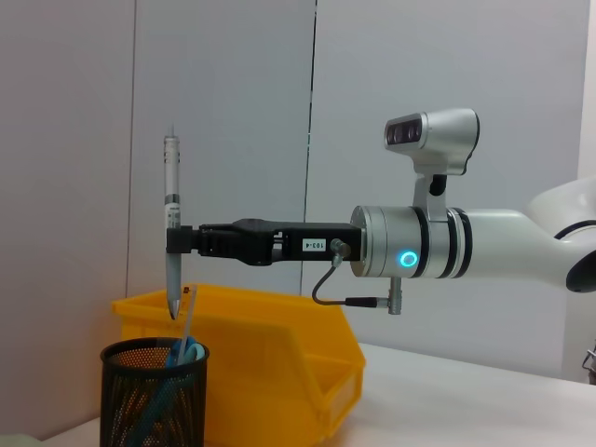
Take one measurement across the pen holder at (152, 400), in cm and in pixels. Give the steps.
Physical size ≈ 7.5 cm
Edges: (101, 392), (203, 393)
Apparent size = sqrt((203 - 101)^2 + (393 - 392)^2) = 102 px
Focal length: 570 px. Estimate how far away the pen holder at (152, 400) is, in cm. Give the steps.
Distance = focal length * physical size / apparent size = 570 * 7.5 / 102 = 41.9 cm
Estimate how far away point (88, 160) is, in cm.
54.0
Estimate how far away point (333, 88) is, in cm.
92.3
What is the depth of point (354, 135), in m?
0.912
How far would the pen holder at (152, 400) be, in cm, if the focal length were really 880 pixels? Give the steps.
Distance = focal length * physical size / apparent size = 880 * 7.5 / 102 = 64.7 cm
